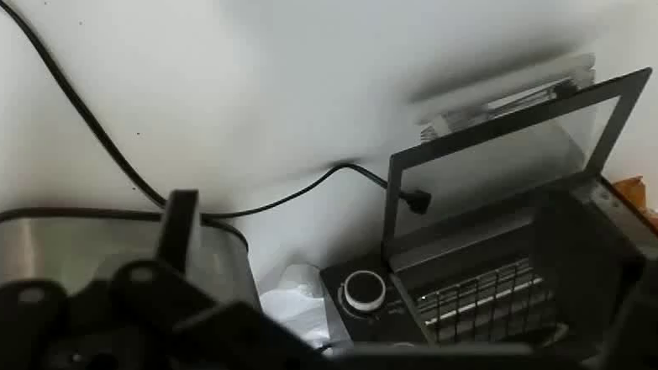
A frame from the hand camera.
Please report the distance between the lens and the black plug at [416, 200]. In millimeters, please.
Approximately 660 mm.
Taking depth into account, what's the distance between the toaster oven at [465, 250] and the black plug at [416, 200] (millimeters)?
Somewhere around 93 mm.
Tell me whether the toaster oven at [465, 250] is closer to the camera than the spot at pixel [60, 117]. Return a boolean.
False
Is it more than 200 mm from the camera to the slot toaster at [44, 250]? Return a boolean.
True
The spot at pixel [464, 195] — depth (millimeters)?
It's about 729 mm away.
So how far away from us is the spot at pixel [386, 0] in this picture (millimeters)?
Maybe 528 mm.
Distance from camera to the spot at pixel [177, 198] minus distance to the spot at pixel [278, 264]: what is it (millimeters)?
I'd say -541 mm.
